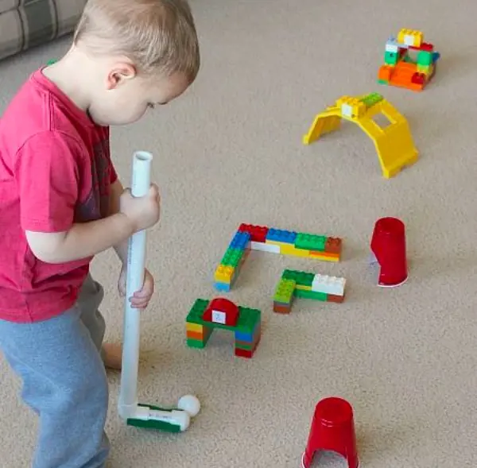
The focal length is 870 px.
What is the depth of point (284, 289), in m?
1.548
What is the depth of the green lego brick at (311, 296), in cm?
157.3
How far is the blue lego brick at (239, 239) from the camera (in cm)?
166.2
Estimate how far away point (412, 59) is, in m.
2.242
